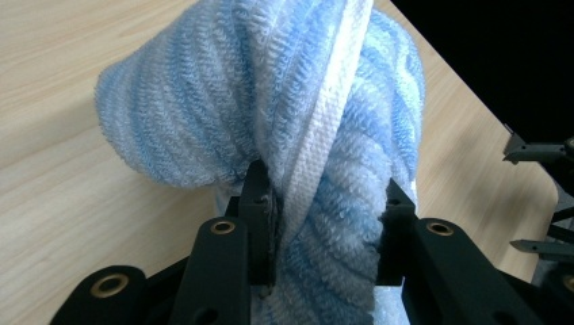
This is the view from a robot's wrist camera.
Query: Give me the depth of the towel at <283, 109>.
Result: 7.8 cm
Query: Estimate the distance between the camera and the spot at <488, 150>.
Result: 34.9 cm
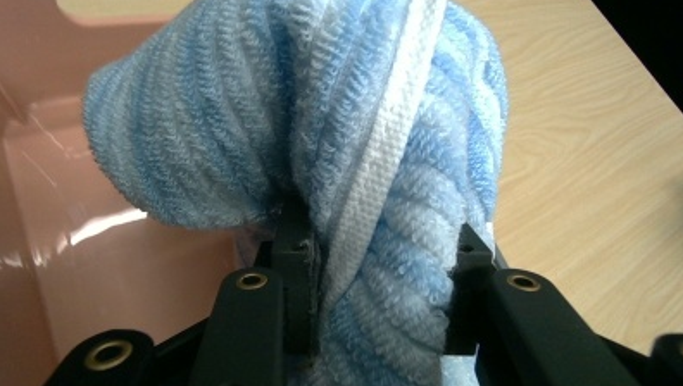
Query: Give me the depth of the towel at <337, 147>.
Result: 7.7 cm
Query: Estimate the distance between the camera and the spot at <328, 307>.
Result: 8.0 cm
